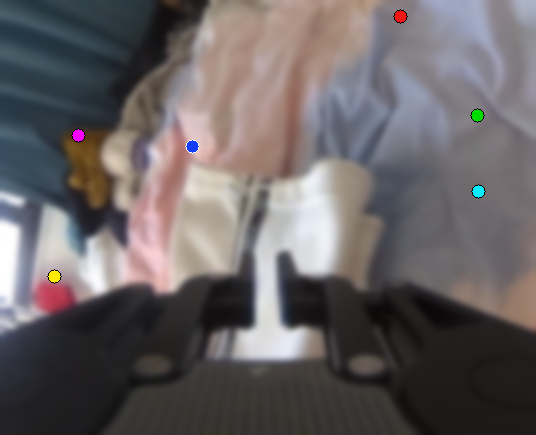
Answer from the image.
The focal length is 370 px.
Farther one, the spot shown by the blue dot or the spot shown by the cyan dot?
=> The spot shown by the blue dot.
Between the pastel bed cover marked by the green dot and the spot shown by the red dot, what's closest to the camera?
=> The pastel bed cover marked by the green dot sits closer.
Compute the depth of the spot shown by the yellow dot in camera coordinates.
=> 1441 millimeters from the camera.
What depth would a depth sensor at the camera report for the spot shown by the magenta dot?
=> I'd estimate 1157 millimeters.
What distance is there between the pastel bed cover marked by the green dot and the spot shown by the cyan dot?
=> Just about 44 millimeters.
